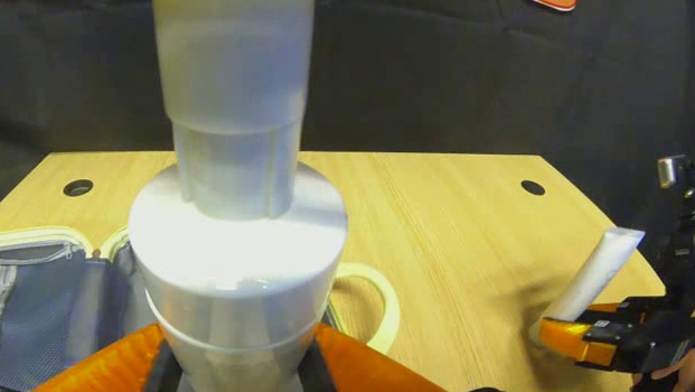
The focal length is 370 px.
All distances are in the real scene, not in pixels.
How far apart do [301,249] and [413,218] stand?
0.53 m

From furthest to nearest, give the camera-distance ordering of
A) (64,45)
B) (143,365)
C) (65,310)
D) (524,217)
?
1. (524,217)
2. (64,45)
3. (65,310)
4. (143,365)

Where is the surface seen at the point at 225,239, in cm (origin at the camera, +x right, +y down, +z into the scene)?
(-2.5, 1.1, 7.2)

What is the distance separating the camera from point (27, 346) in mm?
209

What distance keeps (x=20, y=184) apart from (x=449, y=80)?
86.2 cm

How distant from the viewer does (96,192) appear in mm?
510

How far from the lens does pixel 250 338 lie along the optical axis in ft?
0.27

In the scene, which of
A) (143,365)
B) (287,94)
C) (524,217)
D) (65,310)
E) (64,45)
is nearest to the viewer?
(287,94)

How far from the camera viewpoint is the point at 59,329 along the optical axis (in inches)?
9.15

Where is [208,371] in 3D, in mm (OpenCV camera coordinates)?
(-41, 67, 99)

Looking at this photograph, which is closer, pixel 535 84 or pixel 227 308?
pixel 227 308

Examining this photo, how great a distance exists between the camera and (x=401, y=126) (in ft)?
2.29

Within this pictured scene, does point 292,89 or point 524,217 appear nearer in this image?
point 292,89

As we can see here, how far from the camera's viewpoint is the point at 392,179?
2.222 ft

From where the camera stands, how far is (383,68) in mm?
594

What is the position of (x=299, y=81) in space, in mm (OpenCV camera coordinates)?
(-8, -24, 62)

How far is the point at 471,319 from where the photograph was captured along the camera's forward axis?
42.3 cm

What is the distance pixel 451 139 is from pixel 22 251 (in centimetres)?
79.3

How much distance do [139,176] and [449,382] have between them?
619mm

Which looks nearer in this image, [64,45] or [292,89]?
[292,89]

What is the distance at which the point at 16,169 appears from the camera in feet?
1.73

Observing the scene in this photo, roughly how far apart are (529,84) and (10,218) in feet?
3.40

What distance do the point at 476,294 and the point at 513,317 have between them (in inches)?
2.74
